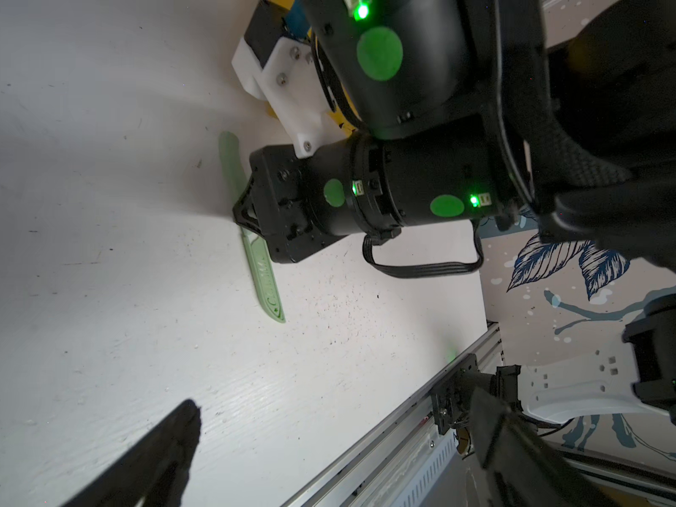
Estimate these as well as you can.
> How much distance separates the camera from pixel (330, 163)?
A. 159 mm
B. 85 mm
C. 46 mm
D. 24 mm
A.
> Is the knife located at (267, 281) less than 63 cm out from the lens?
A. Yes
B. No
A.
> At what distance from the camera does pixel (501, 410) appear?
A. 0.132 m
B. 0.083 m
B.
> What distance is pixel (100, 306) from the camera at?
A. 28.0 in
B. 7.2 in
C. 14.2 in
B.
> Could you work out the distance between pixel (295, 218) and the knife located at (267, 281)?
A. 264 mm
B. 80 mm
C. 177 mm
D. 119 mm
D.
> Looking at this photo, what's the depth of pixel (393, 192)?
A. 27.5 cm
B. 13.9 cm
B.
